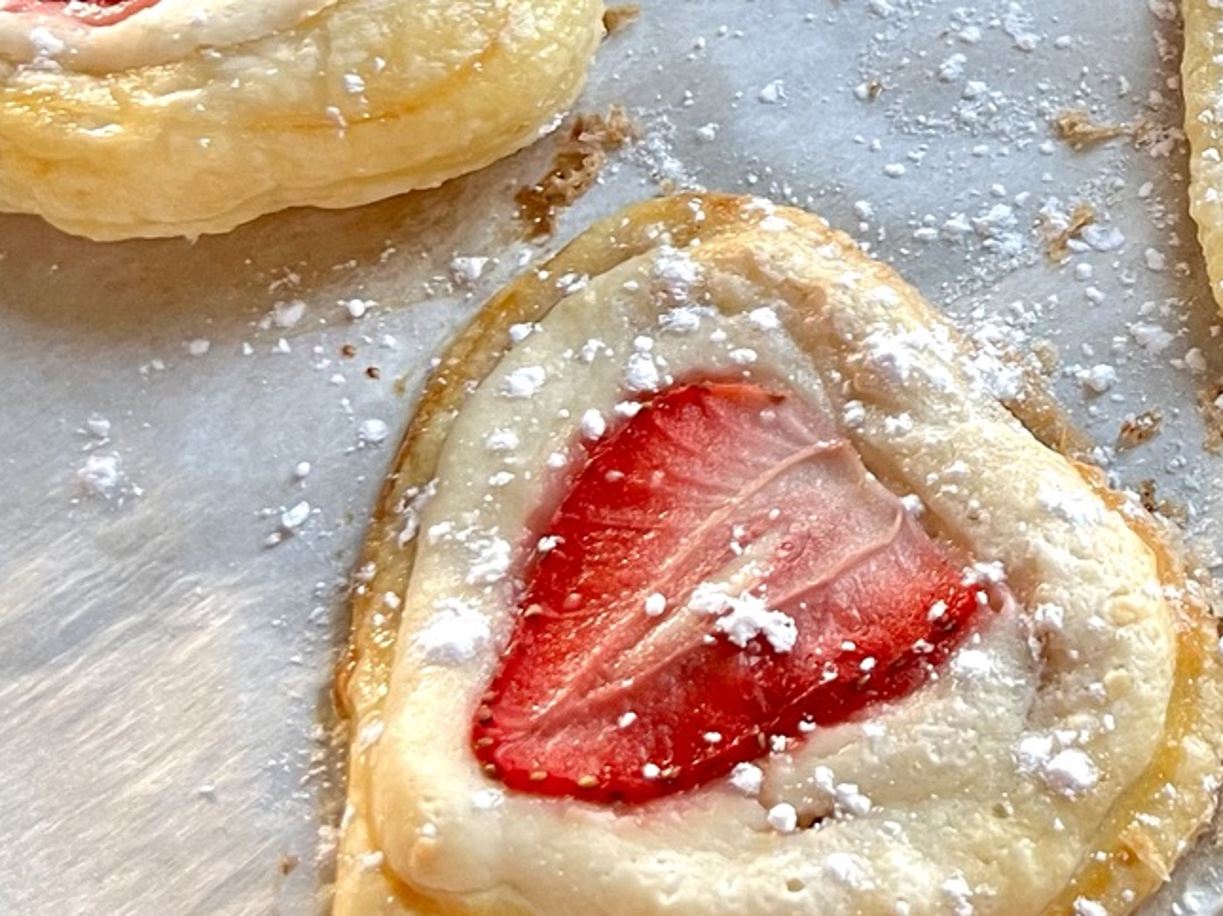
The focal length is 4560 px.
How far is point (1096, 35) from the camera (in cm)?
38.1
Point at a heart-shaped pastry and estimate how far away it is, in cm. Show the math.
Pixel: (755, 649)
Edges: (376, 528), (1210, 801)
Span in pixels = √((1210 − 376)² + (801 − 528)²) = 878 px
Physical span ≈ 6.6 cm
Distance = focal length × physical span / span in pixels = 4560 × 6.6 / 878 = 34.3 cm
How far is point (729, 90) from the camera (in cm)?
37.7
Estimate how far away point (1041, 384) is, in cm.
36.3
